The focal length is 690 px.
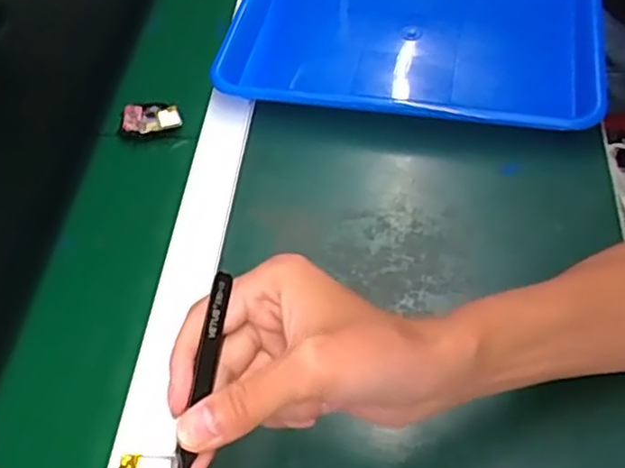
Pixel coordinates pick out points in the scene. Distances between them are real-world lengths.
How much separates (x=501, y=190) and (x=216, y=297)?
283mm

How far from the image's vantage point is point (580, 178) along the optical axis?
519 mm

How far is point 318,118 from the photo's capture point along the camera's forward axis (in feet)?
1.960

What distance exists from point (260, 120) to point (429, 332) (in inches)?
12.83

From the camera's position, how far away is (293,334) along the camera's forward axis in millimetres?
319

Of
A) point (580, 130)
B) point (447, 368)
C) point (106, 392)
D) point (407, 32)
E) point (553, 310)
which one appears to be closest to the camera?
point (447, 368)

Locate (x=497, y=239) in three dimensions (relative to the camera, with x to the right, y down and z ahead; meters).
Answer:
(0.136, 0.004, 0.505)

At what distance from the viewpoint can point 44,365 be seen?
492 millimetres

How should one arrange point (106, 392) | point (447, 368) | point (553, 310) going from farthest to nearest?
point (106, 392) > point (553, 310) > point (447, 368)

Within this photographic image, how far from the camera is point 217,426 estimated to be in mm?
297

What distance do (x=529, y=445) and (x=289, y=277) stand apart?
19.6 cm

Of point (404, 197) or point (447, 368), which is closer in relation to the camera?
point (447, 368)

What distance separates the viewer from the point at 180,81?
98.2 cm

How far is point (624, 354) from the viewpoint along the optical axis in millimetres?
397

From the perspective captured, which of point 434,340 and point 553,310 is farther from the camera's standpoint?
point 553,310

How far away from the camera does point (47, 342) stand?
1.670ft

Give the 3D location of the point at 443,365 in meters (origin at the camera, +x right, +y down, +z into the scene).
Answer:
(0.061, 0.061, 0.323)

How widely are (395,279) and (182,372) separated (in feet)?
0.737

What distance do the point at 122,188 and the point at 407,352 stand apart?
36.0cm

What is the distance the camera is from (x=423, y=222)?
51.8 centimetres

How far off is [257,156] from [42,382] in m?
0.239

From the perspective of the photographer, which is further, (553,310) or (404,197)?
(404,197)

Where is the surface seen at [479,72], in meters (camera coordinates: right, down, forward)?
(0.149, -0.144, 0.606)
